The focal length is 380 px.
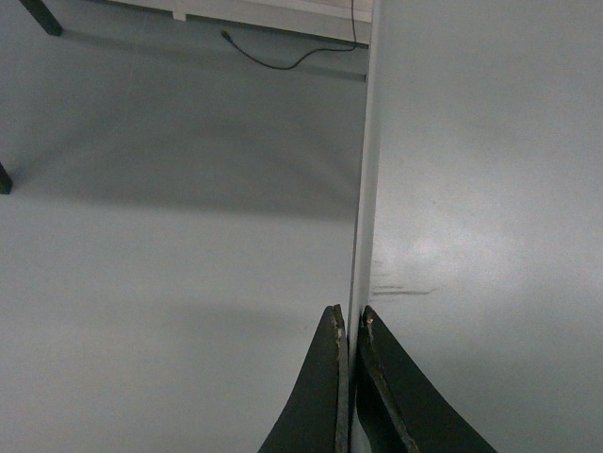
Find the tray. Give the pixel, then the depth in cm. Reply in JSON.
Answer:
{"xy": [480, 190], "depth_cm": 12.1}

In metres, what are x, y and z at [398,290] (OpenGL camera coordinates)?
(0.025, -0.016, -0.109)

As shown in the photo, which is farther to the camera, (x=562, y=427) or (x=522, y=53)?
(x=522, y=53)

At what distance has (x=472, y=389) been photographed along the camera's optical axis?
4.20 inches

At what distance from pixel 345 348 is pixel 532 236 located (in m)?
0.077

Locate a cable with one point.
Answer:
(284, 68)

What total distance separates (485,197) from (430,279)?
0.034m

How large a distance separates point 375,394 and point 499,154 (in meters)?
0.091

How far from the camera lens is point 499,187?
12.2cm

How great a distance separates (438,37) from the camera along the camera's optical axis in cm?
13.3

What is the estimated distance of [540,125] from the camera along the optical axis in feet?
0.431

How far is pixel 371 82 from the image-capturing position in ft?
0.376

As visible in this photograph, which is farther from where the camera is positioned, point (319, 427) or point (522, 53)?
point (522, 53)

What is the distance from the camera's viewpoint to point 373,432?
80mm

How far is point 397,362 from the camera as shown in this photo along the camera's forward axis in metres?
0.076

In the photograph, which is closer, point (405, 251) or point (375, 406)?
point (375, 406)

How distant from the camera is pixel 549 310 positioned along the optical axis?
116mm

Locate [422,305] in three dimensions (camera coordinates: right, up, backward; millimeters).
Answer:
(32, -20, -109)

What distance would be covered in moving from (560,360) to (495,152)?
0.067 metres
